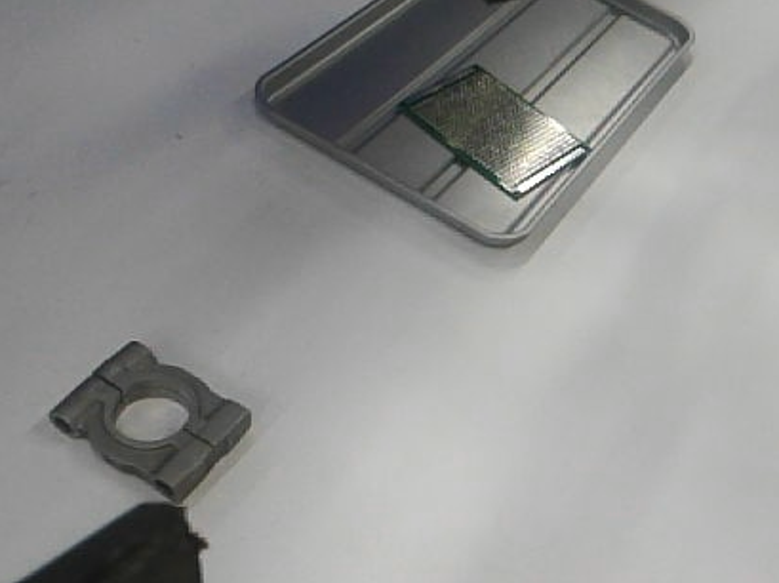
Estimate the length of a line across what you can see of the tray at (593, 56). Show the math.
Physical span ≈ 15.0 cm
Edge pixels: (365, 7), (614, 151)
Span in pixels = √((614 - 365)² + (151 - 7)²) = 288 px
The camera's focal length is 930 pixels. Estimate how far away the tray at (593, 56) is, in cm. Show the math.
Distance from the camera = focal length × physical span / span in pixels = 930 × 15.0 / 288 = 48.4 cm
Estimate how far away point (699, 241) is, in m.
0.454
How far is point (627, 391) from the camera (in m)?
0.386
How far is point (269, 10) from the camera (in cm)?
48.5
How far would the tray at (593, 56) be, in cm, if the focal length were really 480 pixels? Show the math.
Distance from the camera = focal length × physical span / span in pixels = 480 × 15.0 / 288 = 25.0 cm
